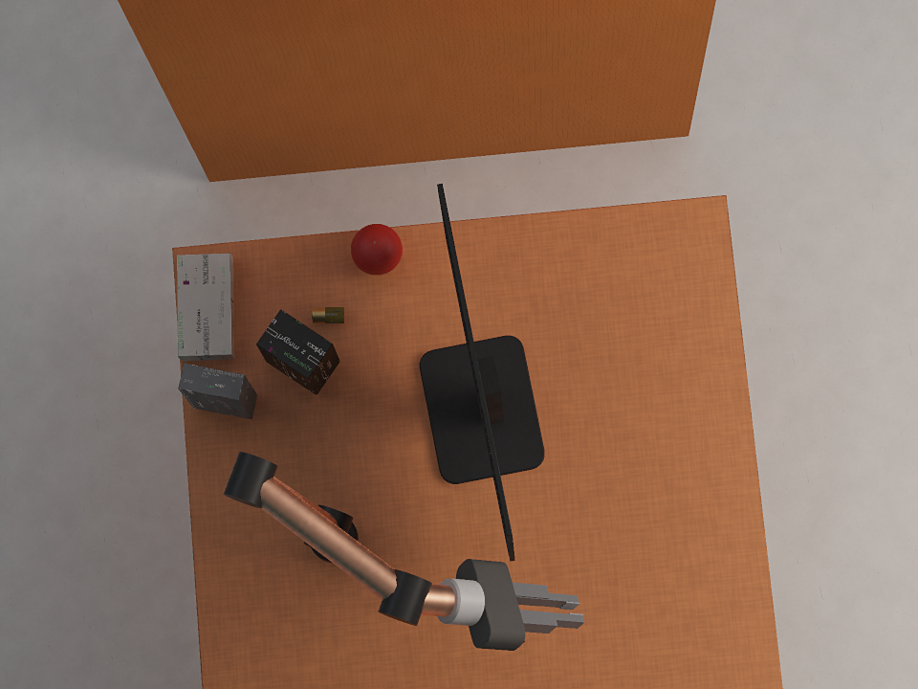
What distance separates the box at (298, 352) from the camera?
Approximately 3.83 metres.
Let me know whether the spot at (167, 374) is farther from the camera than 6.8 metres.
Nope.
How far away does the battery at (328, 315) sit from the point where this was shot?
Approximately 3.97 metres.
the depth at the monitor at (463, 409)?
Approximately 3.94 metres.
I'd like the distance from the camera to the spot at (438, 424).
Approximately 3.94 metres.
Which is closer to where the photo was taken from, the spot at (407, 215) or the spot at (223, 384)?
The spot at (223, 384).
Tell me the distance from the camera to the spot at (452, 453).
Approximately 3.93 metres.
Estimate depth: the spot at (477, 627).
Approximately 3.54 metres.
